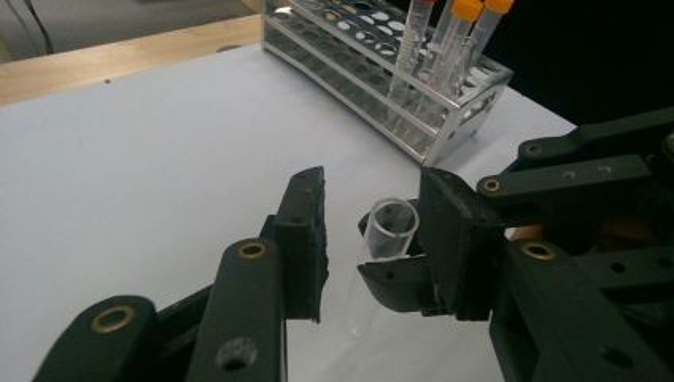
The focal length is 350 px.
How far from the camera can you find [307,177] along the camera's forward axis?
4.15 inches

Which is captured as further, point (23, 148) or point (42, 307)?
point (23, 148)

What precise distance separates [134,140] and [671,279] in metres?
0.320

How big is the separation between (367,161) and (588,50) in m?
0.643

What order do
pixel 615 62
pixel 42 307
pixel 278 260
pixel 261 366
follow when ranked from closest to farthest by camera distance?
pixel 261 366 < pixel 278 260 < pixel 42 307 < pixel 615 62

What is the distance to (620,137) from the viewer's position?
0.385 ft

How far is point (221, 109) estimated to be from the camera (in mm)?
322

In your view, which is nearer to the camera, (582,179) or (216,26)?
(582,179)

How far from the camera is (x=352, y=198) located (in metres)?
0.278

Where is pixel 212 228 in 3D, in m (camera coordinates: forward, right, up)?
(0.240, -0.086, -0.026)

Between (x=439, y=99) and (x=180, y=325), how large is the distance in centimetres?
24.7

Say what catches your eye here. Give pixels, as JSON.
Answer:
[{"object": "uncapped clear tube", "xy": [390, 229]}]

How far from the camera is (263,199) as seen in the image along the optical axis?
0.861 feet

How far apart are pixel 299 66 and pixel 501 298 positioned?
13.36 inches

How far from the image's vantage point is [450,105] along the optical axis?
0.263 metres

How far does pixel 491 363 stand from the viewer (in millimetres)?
210

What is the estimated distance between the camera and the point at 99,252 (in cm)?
21.5

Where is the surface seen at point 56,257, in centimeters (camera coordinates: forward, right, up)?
(20.8, -17.1, -4.0)
